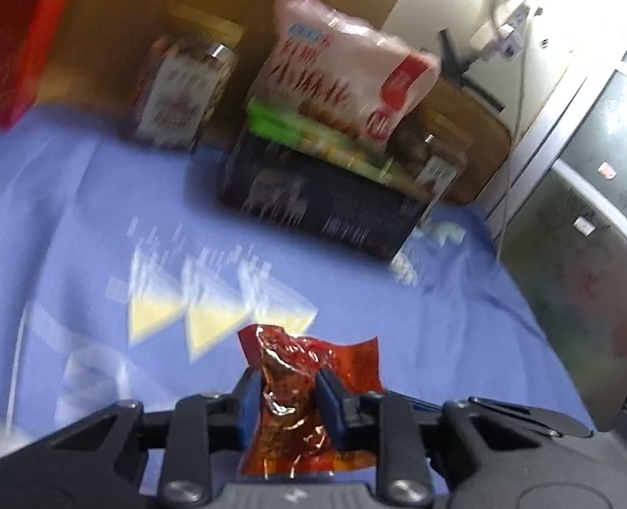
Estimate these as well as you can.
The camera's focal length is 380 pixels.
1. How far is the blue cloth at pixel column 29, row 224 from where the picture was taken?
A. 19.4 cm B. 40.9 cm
A
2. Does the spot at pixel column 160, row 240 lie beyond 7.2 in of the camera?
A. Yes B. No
A
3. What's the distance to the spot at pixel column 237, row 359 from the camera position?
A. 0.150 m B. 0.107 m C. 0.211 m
C
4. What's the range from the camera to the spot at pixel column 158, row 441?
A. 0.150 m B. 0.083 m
B
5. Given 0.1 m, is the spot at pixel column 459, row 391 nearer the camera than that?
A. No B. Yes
A
